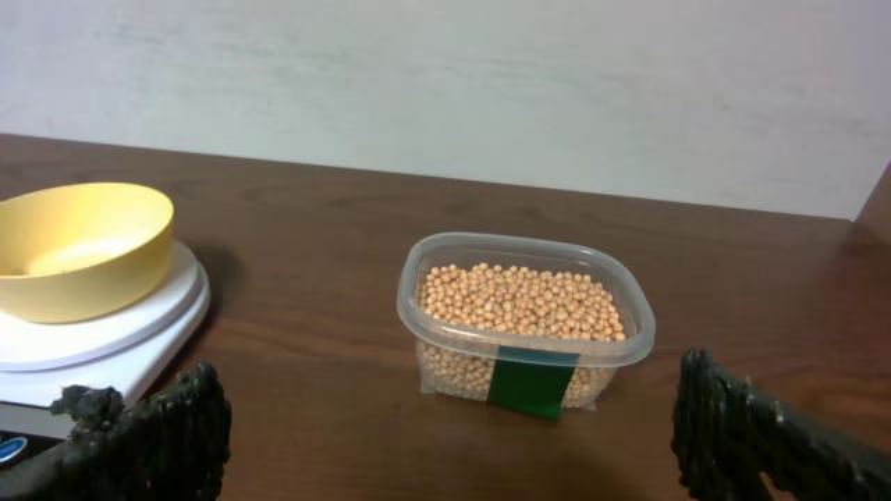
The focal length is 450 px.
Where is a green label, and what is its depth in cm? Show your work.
Location: (526, 390)
Edges: (495, 369), (565, 387)
Size in the image = √((565 − 495)² + (387 − 369)²) = 72 px
Physical size ≈ 4.4 cm
Depth = focal length × physical size / size in the image = 450 × 4.4 / 72 = 27.5 cm
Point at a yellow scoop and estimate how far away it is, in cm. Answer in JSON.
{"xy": [85, 231], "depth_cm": 33.0}
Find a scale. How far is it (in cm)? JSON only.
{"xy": [113, 350], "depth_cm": 27.5}
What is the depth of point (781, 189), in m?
0.632
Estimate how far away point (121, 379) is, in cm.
26.8
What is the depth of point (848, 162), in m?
0.611
